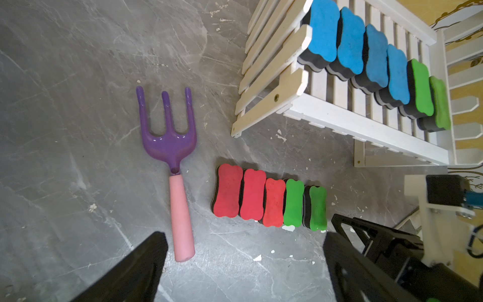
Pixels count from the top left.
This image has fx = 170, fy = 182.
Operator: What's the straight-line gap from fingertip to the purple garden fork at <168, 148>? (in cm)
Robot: 18.0 centimetres.
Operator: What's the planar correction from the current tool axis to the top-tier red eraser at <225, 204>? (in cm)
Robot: Left 2.4 centimetres, down 9.1 centimetres.
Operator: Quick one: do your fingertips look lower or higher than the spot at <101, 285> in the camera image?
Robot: Higher.
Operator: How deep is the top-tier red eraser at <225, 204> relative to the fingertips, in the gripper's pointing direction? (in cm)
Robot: 11.8 centimetres.
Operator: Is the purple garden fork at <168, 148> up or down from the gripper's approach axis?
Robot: Down.
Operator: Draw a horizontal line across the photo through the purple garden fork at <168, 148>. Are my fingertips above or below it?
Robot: Below.
